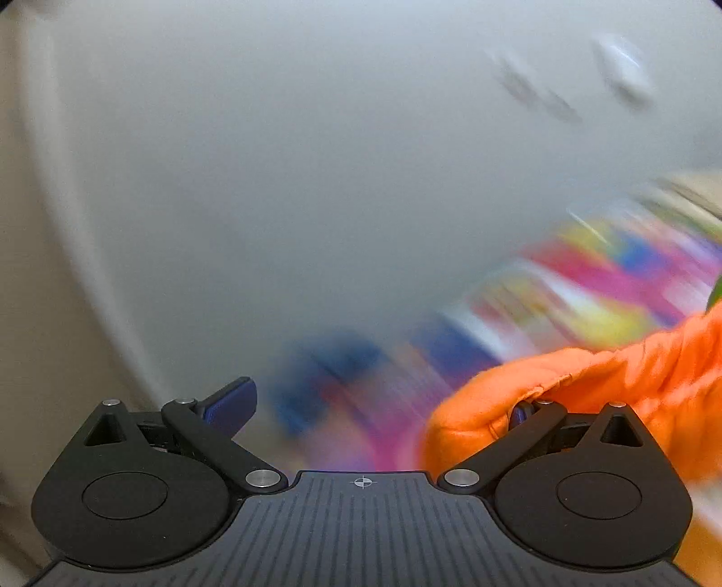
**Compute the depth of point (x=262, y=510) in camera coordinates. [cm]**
It's about 5 cm away.

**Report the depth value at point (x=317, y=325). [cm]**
Estimated at 91 cm.

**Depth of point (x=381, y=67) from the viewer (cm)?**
Its depth is about 66 cm.

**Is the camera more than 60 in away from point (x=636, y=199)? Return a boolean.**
False

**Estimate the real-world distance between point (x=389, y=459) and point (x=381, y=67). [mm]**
Close to 782 mm.

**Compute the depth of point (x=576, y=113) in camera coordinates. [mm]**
Somewhere near 655 mm.

